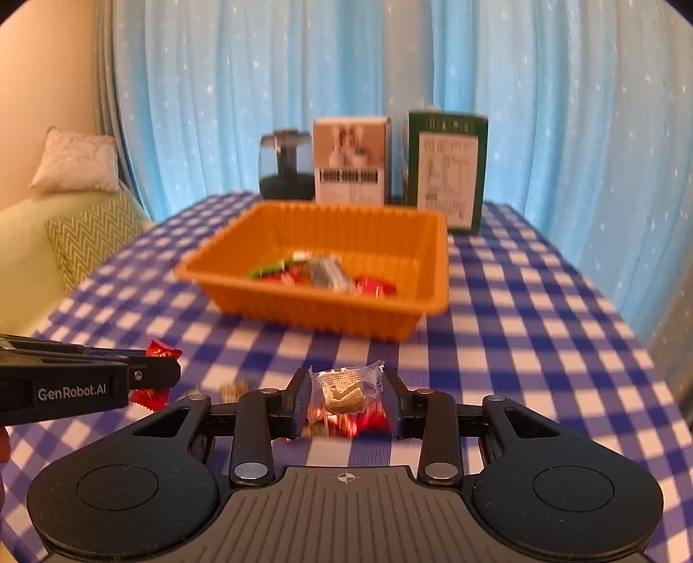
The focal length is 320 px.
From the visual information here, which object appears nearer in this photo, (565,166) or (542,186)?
(565,166)

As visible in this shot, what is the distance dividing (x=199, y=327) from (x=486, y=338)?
0.303 m

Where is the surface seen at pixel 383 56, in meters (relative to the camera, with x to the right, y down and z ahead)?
(0.090, -0.568, 0.599)

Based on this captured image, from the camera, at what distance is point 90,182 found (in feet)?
3.218

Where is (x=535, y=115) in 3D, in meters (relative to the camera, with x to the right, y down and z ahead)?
(0.441, -0.427, 0.566)

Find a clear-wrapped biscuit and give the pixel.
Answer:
(344, 392)

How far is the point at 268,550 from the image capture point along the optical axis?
3.7cm

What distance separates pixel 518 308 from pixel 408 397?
0.996 feet

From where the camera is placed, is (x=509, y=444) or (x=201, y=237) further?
(x=201, y=237)

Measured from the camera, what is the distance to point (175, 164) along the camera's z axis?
1128 mm

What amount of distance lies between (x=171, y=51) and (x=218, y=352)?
128.5 cm

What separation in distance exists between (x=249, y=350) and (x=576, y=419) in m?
0.305

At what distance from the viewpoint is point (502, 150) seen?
2.131ft

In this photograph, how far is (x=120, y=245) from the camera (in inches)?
40.93

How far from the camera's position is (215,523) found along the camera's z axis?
0.041 meters

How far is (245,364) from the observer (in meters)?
0.285

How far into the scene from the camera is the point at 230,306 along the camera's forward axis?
33.7cm

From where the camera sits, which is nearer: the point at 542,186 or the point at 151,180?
the point at 542,186
